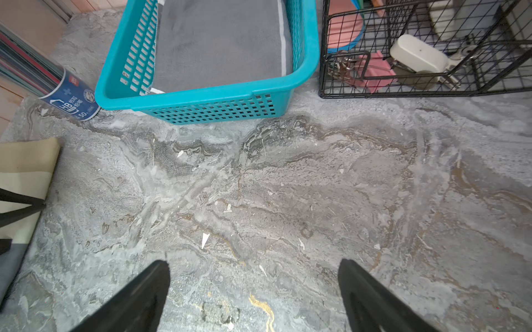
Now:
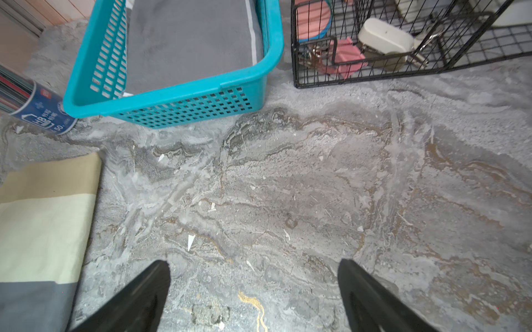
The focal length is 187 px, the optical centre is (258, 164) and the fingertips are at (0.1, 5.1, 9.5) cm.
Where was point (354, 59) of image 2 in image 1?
[385, 75]
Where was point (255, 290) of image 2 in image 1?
[267, 295]
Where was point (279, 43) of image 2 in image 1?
[314, 58]
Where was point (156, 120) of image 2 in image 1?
[180, 117]
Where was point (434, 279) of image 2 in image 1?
[450, 306]
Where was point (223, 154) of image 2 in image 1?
[242, 156]
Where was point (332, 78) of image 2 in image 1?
[359, 91]
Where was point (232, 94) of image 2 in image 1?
[259, 100]
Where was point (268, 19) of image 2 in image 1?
[304, 31]
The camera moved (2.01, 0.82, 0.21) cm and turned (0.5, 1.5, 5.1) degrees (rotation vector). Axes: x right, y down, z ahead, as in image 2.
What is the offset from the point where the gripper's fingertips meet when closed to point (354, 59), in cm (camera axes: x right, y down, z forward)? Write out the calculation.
Match in image 1: (385, 75)
Lens distortion: small
Without the rotation = (385, 75) rotated by (-0.5, -1.5, -5.1) degrees = (369, 68)
Shift in x = 369 - 354 = 15 px
Pixels from centre = 369 - 258 = 111 px
Depth = (focal length * move right - pixels from centre * move ahead) / shift = (187 * 2.01 - 111 * 0.21) / 15 = (375.87 - 23.31) / 15 = 352.56 / 15 = 23.5 cm
Right of the camera ~ 12.2 cm
Down from the camera ~ -12.4 cm
Offset = (right, down, depth) - fingertips = (12.2, -12.4, 23.5) - (0.1, 5.1, 9.5) = (12.1, -17.5, 14.0) cm
Between the fingers? no
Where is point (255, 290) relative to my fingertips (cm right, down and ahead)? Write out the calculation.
Match in image 1: (267, 295)
Lens distortion: small, but non-square pixels can throw off triangulation
Depth by eye ~ 21.3 cm
Right of the camera ~ -0.3 cm
Down from the camera ~ 13.4 cm
Offset = (right, down, depth) - fingertips = (-0.3, 13.4, 21.3) - (0.1, 5.1, 9.5) = (-0.4, 8.3, 11.8) cm
Between the fingers? no
